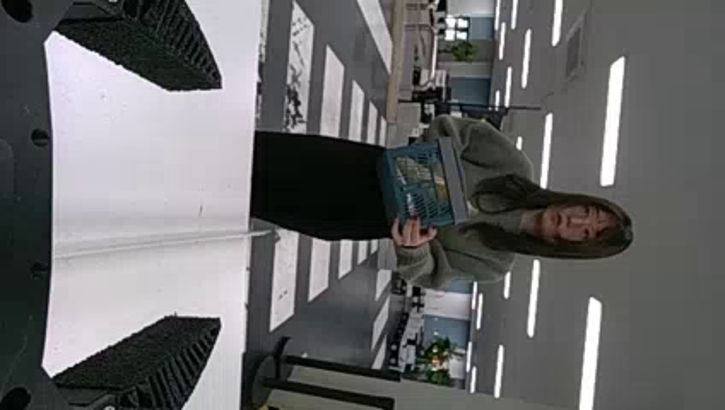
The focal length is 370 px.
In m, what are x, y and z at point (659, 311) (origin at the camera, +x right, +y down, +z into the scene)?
(2.194, 0.805, 2.719)

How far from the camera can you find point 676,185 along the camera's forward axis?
8.647 feet

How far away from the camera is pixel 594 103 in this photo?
13.999 ft

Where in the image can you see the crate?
[421, 185]

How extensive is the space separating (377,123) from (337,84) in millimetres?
2076

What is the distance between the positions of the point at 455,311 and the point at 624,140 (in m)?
8.715

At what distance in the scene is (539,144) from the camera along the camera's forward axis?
656.9cm

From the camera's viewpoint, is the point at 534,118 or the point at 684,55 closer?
the point at 684,55

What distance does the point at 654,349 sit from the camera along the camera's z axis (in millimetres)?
2740

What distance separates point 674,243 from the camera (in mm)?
2609

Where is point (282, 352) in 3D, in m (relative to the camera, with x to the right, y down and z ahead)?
(-0.590, 1.109, 2.736)

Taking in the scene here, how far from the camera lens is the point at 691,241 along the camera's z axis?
2.425 m

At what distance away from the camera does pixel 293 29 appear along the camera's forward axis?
2.502 m

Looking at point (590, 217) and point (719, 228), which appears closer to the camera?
point (590, 217)

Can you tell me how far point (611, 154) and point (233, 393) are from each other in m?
4.132

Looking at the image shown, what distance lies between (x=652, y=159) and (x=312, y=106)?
9.131 feet

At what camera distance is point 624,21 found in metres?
3.683

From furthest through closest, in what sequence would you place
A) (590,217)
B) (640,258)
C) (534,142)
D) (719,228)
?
(534,142) → (640,258) → (719,228) → (590,217)
